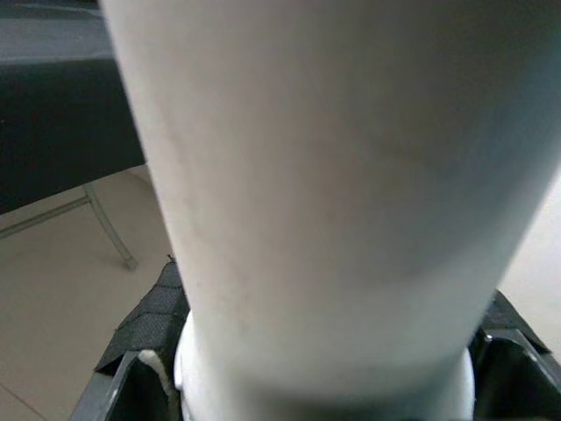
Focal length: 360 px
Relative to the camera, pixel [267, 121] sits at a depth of 0.04 meters.
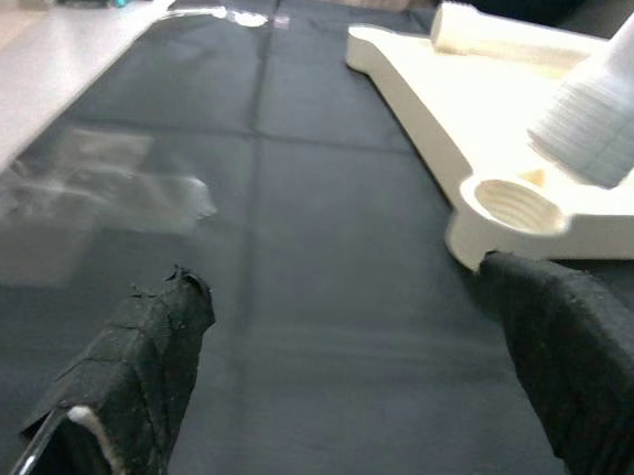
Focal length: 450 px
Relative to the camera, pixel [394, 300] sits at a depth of 0.22 meters.
